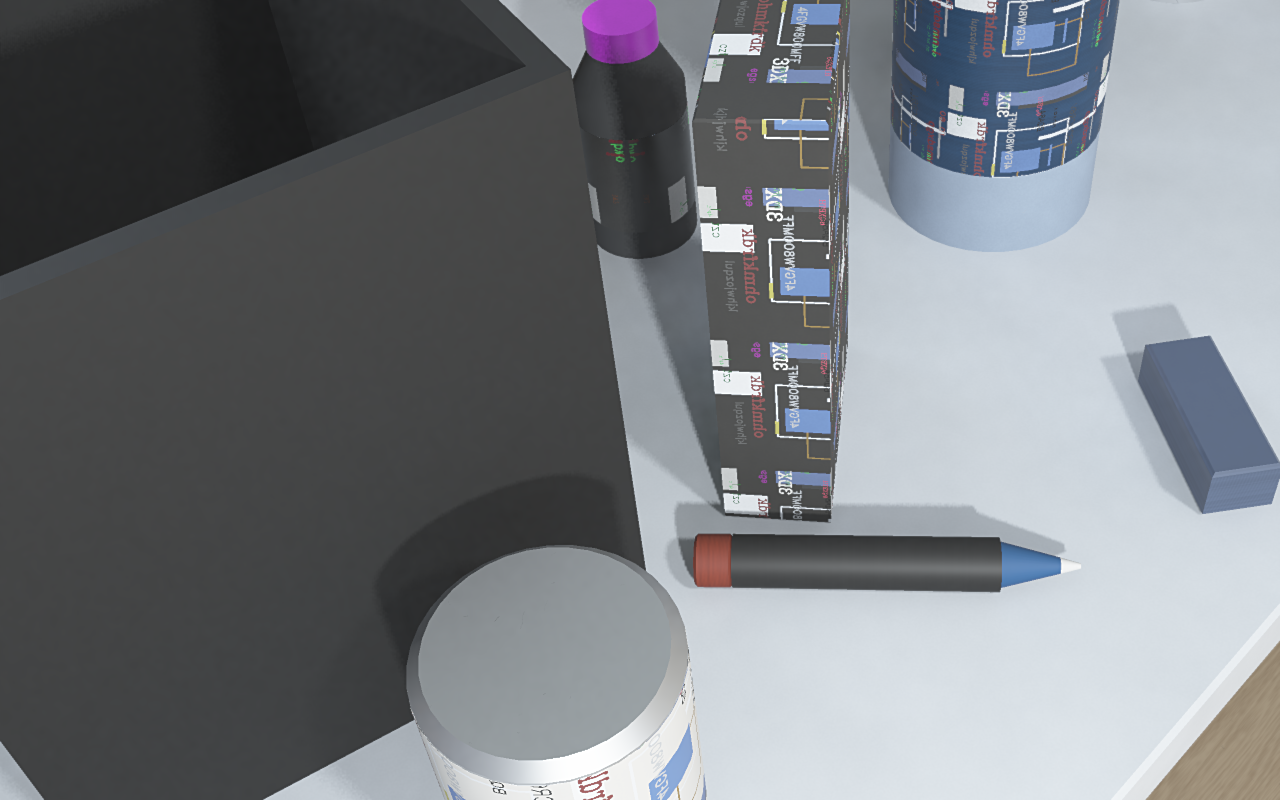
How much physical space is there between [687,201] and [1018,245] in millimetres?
142

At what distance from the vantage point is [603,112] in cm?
61.1

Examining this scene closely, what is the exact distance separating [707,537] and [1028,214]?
21.3cm

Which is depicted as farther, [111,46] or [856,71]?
[856,71]

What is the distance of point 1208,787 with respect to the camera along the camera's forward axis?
3.909 feet

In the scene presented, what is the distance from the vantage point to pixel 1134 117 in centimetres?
70.0

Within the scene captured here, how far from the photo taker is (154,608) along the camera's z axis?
41.7 centimetres

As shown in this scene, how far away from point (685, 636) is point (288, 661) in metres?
0.136

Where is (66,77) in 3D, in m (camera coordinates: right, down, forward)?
(-0.235, -0.132, 0.620)

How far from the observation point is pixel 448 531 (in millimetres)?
460

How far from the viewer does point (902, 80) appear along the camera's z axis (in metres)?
0.617

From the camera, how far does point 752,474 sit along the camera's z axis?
53.8cm

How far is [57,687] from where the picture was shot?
0.416 metres

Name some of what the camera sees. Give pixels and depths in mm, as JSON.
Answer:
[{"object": "box", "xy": [776, 248], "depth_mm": 460}, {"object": "marker", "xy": [868, 562], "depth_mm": 516}]

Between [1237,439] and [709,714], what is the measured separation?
210 millimetres

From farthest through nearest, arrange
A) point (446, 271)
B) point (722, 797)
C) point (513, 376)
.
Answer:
point (722, 797), point (513, 376), point (446, 271)

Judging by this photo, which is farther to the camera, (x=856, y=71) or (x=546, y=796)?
(x=856, y=71)

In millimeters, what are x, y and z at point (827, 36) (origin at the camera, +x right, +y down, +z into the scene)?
(56, -109, 453)
